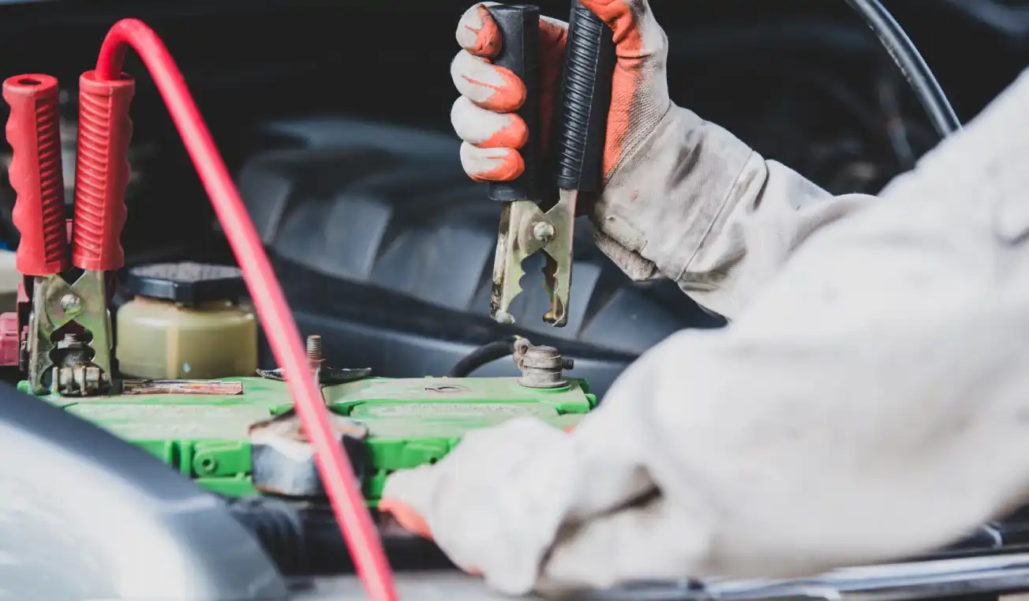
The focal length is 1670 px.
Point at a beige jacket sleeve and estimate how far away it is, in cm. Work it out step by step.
Location: (708, 212)
Endpoints: (596, 204), (870, 200)
Apparent size = sqrt((870 - 596)^2 + (204 - 200)^2) = 274 px
Physical size: about 15.1 cm
Distance = focal length * physical size / apparent size = 1670 * 15.1 / 274 = 92.0 cm
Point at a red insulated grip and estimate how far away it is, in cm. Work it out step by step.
Location: (102, 172)
Endpoints: (95, 268), (106, 81)
Apparent size = sqrt((106 - 95)^2 + (268 - 81)^2) = 187 px
Physical size: about 8.9 cm
Distance = focal length * physical size / apparent size = 1670 * 8.9 / 187 = 79.5 cm
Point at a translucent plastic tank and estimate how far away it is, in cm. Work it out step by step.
Location: (185, 324)
Endpoints: (115, 320), (256, 328)
Apparent size = sqrt((256 - 115)^2 + (328 - 320)^2) = 141 px
Physical size: about 7.3 cm
Distance = focal length * physical size / apparent size = 1670 * 7.3 / 141 = 86.5 cm
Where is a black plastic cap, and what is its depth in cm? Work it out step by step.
Location: (186, 282)
Endpoints: (124, 281), (245, 284)
Apparent size = sqrt((245 - 124)^2 + (284 - 281)^2) = 121 px
Physical size: about 6.3 cm
Distance = focal length * physical size / apparent size = 1670 * 6.3 / 121 = 87.0 cm
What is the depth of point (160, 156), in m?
1.111
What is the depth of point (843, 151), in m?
1.191
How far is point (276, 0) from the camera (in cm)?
103.5
